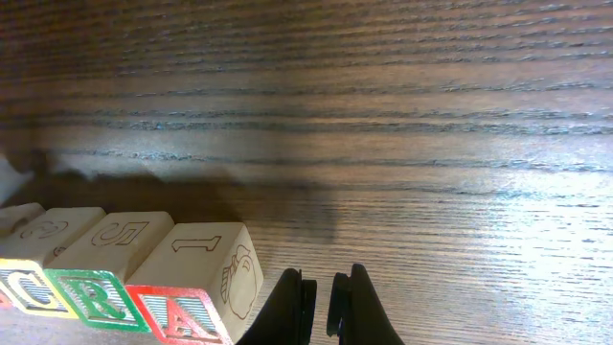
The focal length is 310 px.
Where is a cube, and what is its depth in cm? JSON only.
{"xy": [194, 284], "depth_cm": 9.0}
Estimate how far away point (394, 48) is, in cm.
7.5
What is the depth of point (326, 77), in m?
0.08
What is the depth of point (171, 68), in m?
0.09
